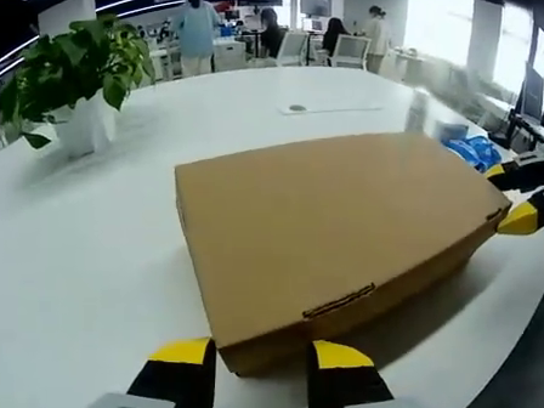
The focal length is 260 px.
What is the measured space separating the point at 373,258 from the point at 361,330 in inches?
3.89

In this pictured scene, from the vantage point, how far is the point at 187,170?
19.2cm

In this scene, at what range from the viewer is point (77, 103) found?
353 millimetres

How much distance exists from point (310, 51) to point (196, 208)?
396.1cm

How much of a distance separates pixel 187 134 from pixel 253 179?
0.353 metres

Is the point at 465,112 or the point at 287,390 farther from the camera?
the point at 465,112

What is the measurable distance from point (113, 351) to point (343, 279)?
0.196 metres

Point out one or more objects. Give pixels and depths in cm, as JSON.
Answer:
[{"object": "potted plant", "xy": [75, 77], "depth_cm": 30.8}, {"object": "white table", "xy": [57, 271], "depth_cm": 21.8}, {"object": "shoe box", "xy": [330, 234], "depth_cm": 13.9}]

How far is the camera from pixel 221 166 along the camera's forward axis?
0.632 feet

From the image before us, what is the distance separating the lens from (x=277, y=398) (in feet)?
0.474

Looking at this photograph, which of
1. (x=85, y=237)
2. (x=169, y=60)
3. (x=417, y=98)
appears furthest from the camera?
(x=169, y=60)

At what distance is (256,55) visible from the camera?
2728 millimetres

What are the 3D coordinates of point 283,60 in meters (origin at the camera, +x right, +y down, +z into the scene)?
(0.129, -1.496, 2.356)

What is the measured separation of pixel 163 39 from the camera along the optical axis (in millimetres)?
3956

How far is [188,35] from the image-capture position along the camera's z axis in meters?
2.088

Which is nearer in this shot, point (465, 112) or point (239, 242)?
point (239, 242)

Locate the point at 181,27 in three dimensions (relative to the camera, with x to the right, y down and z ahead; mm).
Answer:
(-881, -1804, 2013)

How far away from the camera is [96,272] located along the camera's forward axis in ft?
0.731
